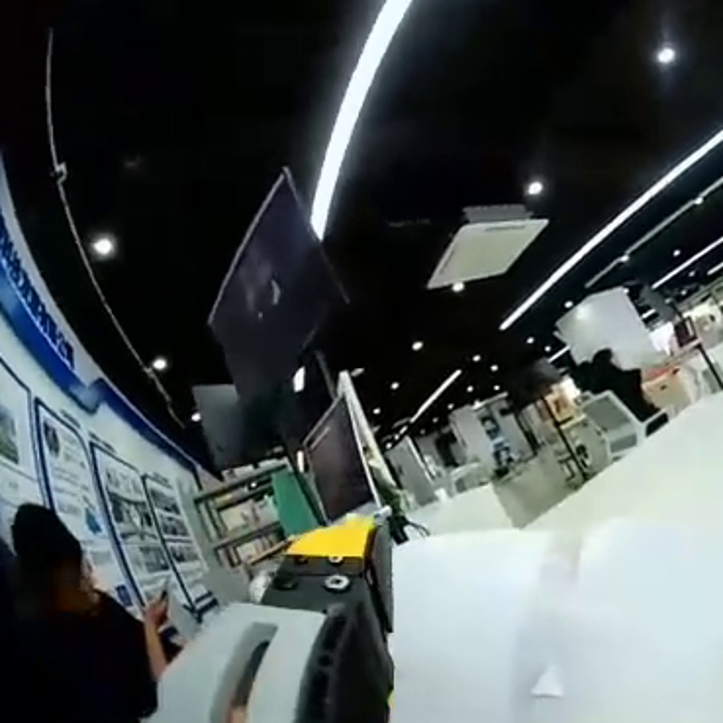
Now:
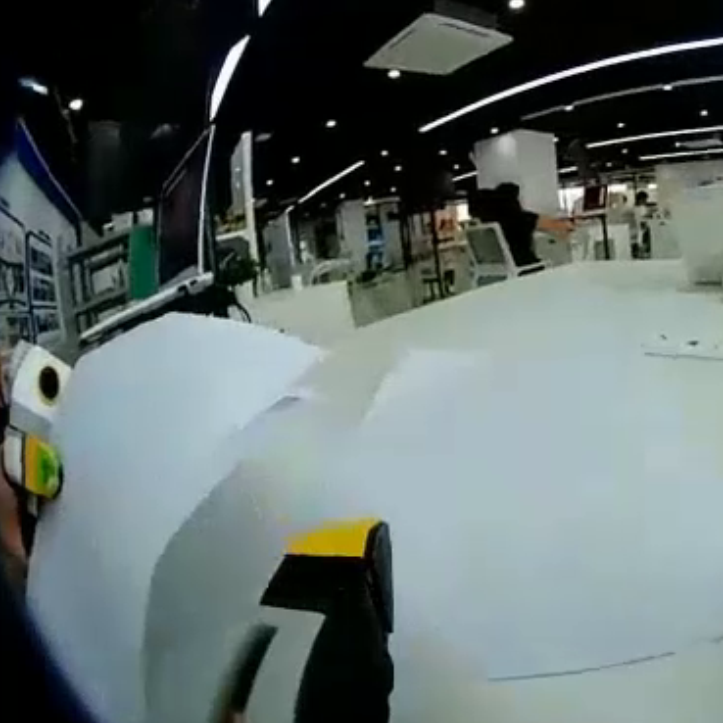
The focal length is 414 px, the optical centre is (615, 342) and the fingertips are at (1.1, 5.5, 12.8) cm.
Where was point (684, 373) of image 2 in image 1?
out of view
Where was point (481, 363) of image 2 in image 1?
[650, 519]
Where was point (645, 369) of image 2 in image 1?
out of view
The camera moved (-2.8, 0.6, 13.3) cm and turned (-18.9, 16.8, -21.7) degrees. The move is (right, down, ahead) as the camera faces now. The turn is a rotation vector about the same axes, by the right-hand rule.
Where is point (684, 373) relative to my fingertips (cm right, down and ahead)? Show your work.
Same point in image 1: out of view, so can't triangulate
Depth ≈ 29.3 cm
Right of the camera = (x − centre x) × depth / focal length = (684 − 615) × 29.3 / 414 = 4.9 cm
Down from the camera = (y − centre y) × depth / focal length = (373 − 342) × 29.3 / 414 = 2.2 cm
From the fingertips = (right, down, depth) − fingertips = (4.9, 2.2, 29.3) − (1.1, 5.5, 12.8) = (3.8, -3.3, 16.5) cm
Between the fingers? no
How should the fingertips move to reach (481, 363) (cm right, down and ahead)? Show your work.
Same point in image 1: (650, 519)
Lens distortion: too large to triangulate
Depth ≈ 35.2 cm
Right of the camera ≈ -11.9 cm
Down from the camera ≈ 1.8 cm
From the fingertips = (right, down, depth) − fingertips = (-11.9, 1.8, 35.2) − (1.1, 5.5, 12.8) = (-13.0, -3.7, 22.4) cm
Between the fingers? no
